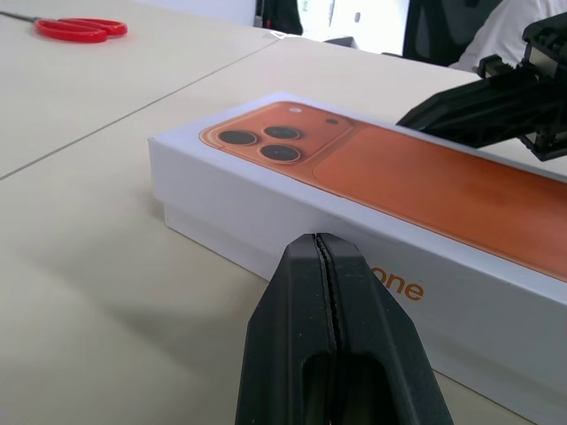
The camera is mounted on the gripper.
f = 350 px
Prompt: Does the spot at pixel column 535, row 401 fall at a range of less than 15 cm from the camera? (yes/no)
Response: yes

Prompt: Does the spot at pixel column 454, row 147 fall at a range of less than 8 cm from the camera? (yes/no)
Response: no

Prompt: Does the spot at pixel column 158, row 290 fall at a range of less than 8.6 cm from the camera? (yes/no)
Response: no

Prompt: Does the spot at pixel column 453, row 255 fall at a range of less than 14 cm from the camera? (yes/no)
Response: yes

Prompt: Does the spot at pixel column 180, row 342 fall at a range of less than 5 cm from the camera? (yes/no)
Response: no

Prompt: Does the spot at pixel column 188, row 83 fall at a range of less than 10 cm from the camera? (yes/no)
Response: no

